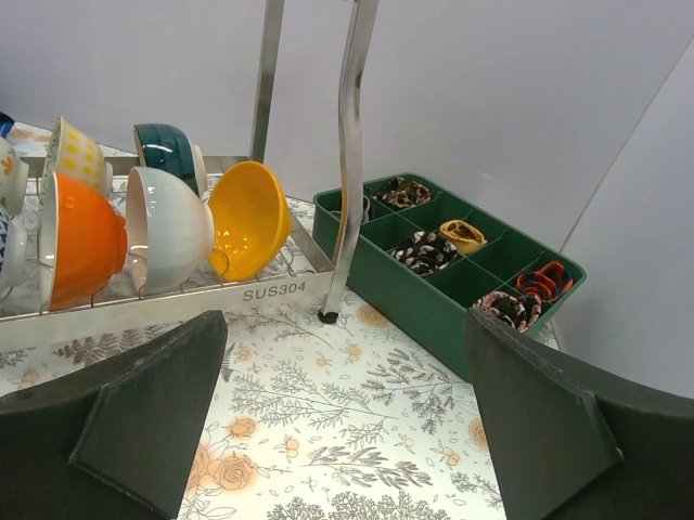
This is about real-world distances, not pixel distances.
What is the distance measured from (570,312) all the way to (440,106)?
1.197 ft

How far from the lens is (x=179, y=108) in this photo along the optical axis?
0.697 m

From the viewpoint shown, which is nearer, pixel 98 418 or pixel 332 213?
pixel 98 418

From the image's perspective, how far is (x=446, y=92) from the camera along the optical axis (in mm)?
635

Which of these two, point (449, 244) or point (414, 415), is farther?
point (449, 244)

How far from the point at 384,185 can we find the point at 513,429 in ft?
1.845

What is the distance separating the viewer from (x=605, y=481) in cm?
6.8

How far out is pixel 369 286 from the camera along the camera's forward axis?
0.517m

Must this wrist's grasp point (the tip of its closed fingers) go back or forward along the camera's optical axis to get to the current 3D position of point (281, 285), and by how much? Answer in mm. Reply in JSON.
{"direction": "forward", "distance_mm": 265}

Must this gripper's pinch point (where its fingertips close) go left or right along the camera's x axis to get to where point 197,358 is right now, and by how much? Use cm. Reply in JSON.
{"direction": "left", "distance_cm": 4.2}

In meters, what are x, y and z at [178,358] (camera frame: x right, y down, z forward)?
(-0.043, 0.024, 0.108)

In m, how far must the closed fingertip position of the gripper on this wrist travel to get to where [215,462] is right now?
0.252

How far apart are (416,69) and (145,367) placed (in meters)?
0.637

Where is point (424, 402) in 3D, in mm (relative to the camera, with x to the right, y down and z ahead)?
(78, 138, 427)

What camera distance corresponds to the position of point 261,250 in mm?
435

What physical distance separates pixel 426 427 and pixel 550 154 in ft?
1.531

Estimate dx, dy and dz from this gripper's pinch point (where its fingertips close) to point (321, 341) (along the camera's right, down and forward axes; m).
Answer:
(-0.027, 0.064, 0.314)

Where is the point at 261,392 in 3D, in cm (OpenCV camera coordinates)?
(-7.9, 11.9, 39.5)

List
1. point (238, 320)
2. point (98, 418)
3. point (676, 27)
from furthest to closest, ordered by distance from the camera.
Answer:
point (676, 27) → point (238, 320) → point (98, 418)

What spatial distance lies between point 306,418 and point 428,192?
414mm

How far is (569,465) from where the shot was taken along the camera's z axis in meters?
0.078

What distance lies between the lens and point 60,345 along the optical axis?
0.387 m

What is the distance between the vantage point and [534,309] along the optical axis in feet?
1.534

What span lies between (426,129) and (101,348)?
53.6 cm

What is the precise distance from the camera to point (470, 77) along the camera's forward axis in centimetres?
61.7

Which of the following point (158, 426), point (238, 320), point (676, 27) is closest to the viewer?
point (158, 426)
